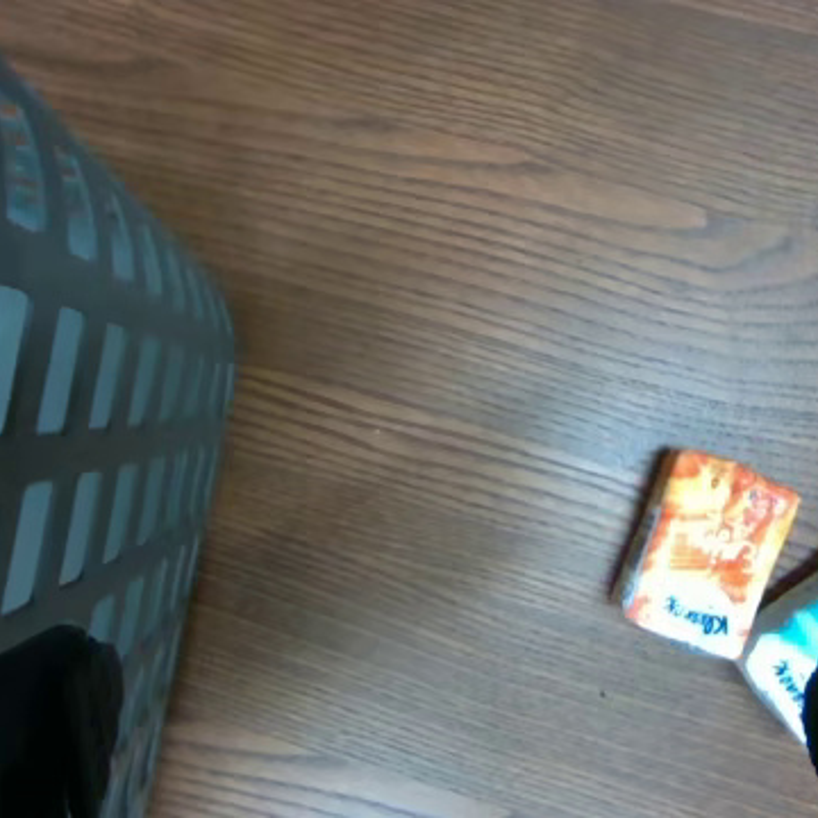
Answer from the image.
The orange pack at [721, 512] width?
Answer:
around 0.055 meters
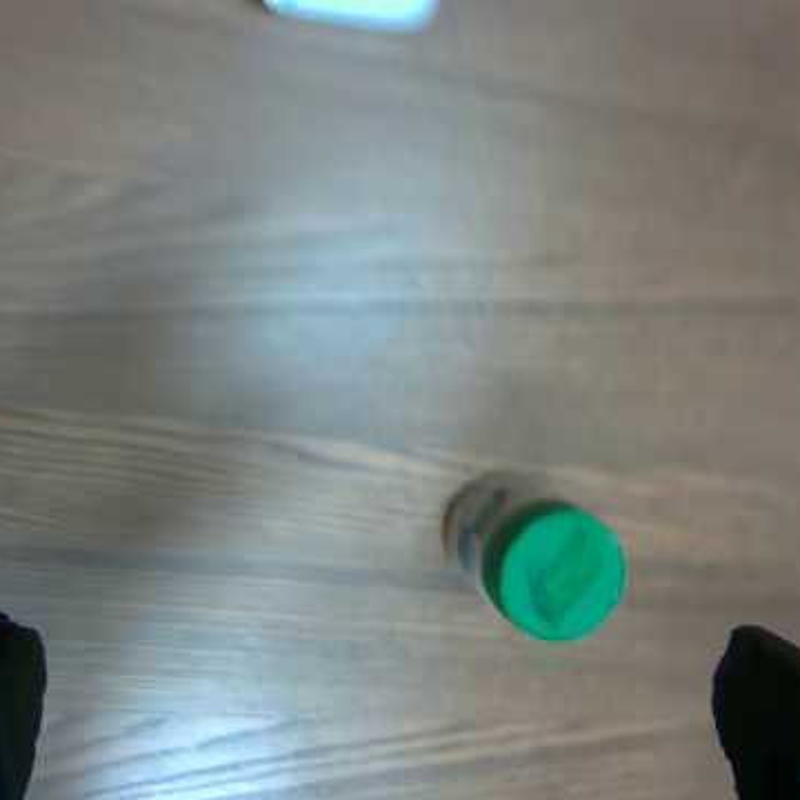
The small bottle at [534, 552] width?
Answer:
around 0.062 meters
